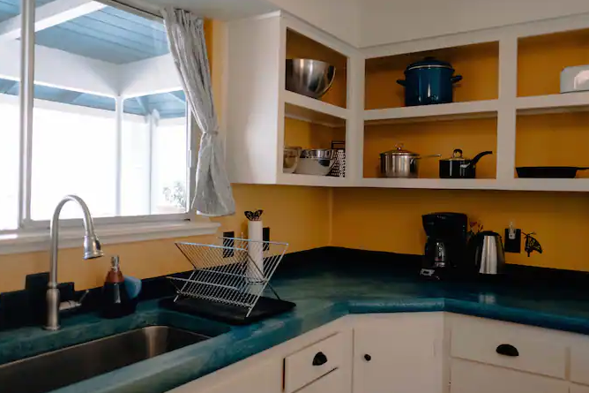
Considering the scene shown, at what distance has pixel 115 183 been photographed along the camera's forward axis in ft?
6.53

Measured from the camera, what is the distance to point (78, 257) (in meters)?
1.77

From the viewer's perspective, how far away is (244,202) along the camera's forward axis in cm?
249

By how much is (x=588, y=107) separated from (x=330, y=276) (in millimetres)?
1415

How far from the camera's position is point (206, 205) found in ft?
6.95

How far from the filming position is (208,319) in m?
1.70

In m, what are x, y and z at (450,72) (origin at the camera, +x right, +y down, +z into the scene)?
(0.79, -0.63, 2.59)

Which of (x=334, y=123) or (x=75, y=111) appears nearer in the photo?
(x=75, y=111)

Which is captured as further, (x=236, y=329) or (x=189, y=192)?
(x=189, y=192)

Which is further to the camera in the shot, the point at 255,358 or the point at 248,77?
the point at 248,77

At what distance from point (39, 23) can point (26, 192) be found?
57 centimetres

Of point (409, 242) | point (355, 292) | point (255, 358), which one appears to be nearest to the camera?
point (255, 358)

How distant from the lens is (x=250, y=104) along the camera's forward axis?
2.24 m

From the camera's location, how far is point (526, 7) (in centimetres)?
231

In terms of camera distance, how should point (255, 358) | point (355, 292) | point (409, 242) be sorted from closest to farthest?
point (255, 358) < point (355, 292) < point (409, 242)

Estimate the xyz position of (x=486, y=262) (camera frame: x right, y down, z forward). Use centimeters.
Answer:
(91, 31, 242)

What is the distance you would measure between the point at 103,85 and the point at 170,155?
0.42 m

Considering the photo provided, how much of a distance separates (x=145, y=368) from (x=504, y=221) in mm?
2040

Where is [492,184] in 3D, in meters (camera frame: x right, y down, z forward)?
(0.92, -0.06, 2.39)

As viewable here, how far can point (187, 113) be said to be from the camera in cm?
228

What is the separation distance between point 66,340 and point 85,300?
0.22 m

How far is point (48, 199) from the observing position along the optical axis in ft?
5.76

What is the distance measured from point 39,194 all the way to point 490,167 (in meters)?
2.13
